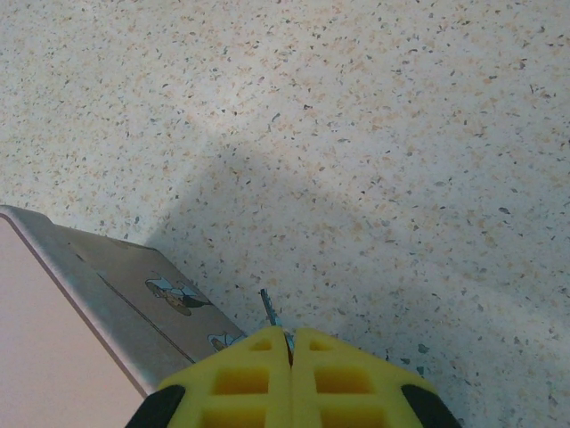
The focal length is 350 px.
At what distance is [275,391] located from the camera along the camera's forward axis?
0.062 meters

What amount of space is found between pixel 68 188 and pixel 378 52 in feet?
0.702

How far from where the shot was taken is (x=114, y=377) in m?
0.090

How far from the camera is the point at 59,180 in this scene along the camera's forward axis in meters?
0.237

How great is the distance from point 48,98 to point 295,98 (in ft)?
0.649

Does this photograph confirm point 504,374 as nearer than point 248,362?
No

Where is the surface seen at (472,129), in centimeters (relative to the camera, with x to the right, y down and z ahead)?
(8.8, -4.1, 16.3)

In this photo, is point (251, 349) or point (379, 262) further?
point (379, 262)

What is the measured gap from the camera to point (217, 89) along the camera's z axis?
0.214m

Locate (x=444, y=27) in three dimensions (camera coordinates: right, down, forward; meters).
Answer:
(0.082, -0.099, 0.179)

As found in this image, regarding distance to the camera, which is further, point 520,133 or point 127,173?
point 127,173

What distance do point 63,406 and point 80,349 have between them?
1.6 cm

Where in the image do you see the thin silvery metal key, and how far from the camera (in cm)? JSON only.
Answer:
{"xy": [268, 312], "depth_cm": 16.8}

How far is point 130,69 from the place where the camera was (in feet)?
0.795

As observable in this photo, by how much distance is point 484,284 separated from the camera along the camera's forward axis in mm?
147

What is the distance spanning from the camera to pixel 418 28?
18.4 centimetres

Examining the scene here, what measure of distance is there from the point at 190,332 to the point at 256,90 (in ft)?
0.464

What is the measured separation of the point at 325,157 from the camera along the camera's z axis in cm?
18.2
